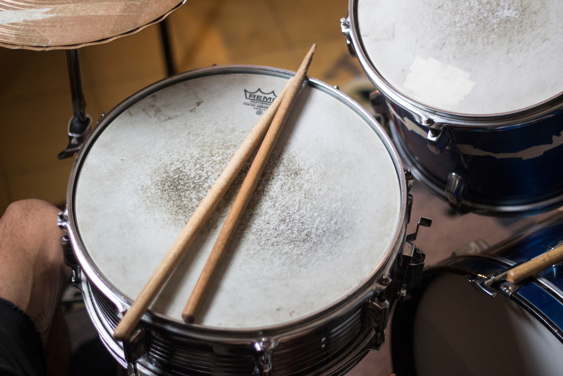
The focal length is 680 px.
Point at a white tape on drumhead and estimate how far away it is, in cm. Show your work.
Position in the image: (437, 83)
Edges: (406, 75), (470, 90)
Apparent size = √((470 - 406)² + (90 - 75)²) = 66 px
Actual size ≈ 7.8 cm
Distance from the camera = focal length × actual size / apparent size = 680 × 7.8 / 66 = 80.4 cm
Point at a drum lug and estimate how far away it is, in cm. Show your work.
Position in the image: (377, 319)
Edges: (375, 349), (379, 294)
Apparent size = √((379 - 375)² + (349 - 294)²) = 55 px
Actual size ≈ 5.7 cm
Distance from the camera = focal length × actual size / apparent size = 680 × 5.7 / 55 = 70.5 cm
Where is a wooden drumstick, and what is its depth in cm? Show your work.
Position in the image: (245, 191)
Edges: (184, 319), (315, 44)
Apparent size = √((315 - 184)² + (319 - 44)²) = 305 px
Actual size ≈ 31.8 cm
Distance from the camera = focal length × actual size / apparent size = 680 × 31.8 / 305 = 70.9 cm
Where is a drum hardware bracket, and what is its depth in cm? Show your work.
Position in the image: (409, 262)
Edges: (399, 295), (423, 217)
Apparent size = √((423 - 399)² + (295 - 217)²) = 82 px
Actual size ≈ 8.8 cm
Distance from the camera = focal length × actual size / apparent size = 680 × 8.8 / 82 = 73.0 cm
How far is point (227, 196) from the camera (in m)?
0.735
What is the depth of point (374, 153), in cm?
77.3
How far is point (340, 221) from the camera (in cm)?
72.2
